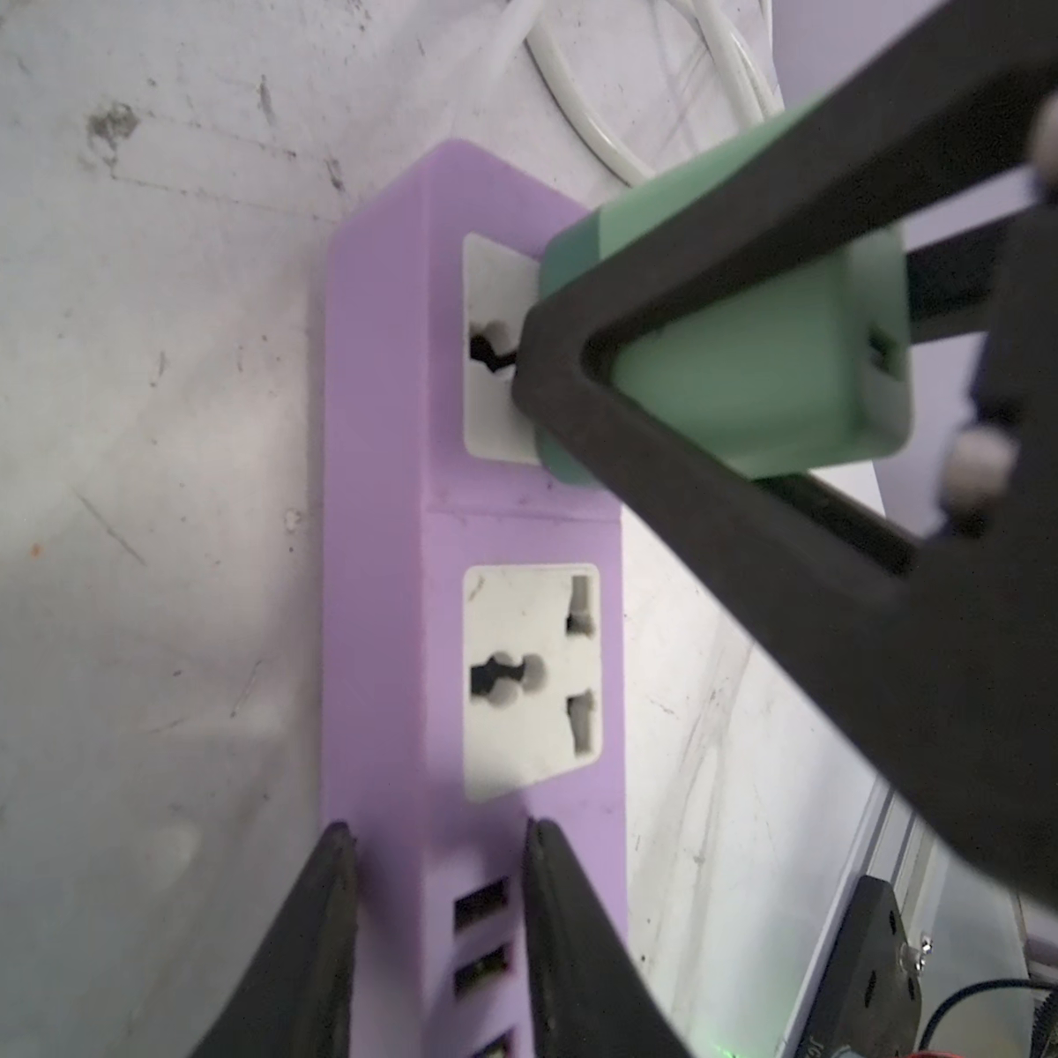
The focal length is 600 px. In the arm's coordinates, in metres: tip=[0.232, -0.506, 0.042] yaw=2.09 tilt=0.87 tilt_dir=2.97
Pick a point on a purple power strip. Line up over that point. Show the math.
Purple power strip: at (432, 512)
Going straight down, the gripper lands at: (441, 864)
Error right in the picture: about -0.009 m
Error up in the picture: about 0.051 m
Picture right, in the arm's axes = (cos(yaw), sin(yaw)) = (cos(2.09), sin(2.09)) = (-0.496, 0.868)
Picture up, in the arm's axes = (-sin(yaw), cos(yaw)) = (-0.868, -0.496)
Move = error right * picture right + error up * picture up = -0.009 * (-0.496, 0.868) + 0.051 * (-0.868, -0.496) = (-0.040, -0.033) m
Goal = tip + move = (0.232, -0.506) + (-0.040, -0.033) = (0.192, -0.539) m
Length of the move = sqrt((-0.040)^2 + (-0.033)^2) = 0.052 m
Already lined up (within 0.02 m)? 0.052 >= 0.02, so no
